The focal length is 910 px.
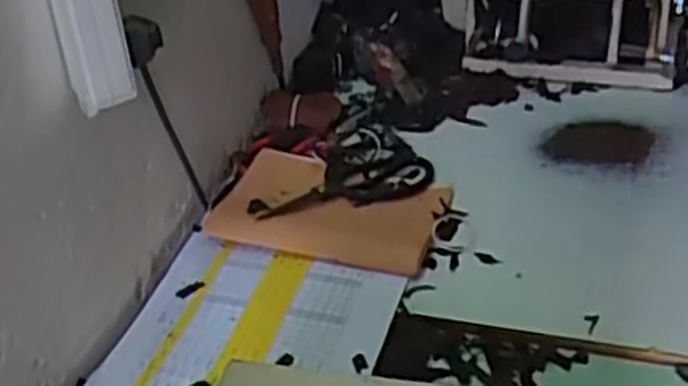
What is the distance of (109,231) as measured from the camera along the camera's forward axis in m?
0.745

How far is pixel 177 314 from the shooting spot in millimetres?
773

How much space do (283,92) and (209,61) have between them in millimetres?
118

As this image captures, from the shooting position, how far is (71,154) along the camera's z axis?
67.5cm

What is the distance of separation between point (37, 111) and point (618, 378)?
1.521ft

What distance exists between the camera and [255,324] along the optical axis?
74.9cm

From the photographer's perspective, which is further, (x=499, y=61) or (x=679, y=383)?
(x=499, y=61)

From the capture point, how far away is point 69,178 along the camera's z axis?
0.678 m

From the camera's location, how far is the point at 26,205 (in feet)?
2.135

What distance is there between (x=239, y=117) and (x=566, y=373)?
436 millimetres

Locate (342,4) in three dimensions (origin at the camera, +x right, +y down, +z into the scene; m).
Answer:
(-0.002, -0.247, 1.191)

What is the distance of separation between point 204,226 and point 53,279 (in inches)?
7.58

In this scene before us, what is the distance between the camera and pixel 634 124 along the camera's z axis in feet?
3.170

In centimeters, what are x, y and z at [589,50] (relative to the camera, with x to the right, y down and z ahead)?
(28.5, -16.6, 106.2)

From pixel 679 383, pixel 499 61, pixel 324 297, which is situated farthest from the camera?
pixel 499 61

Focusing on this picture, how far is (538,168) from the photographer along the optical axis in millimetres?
897

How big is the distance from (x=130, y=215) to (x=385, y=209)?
23.3 centimetres

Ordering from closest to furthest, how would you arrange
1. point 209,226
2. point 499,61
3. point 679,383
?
point 679,383
point 209,226
point 499,61

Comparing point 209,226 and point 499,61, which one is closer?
point 209,226

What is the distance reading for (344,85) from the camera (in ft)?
3.527

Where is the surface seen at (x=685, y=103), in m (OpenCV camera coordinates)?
(0.367, -0.096, 0.981)

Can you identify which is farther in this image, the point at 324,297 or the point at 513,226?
the point at 513,226

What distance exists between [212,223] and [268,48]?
20.8 cm
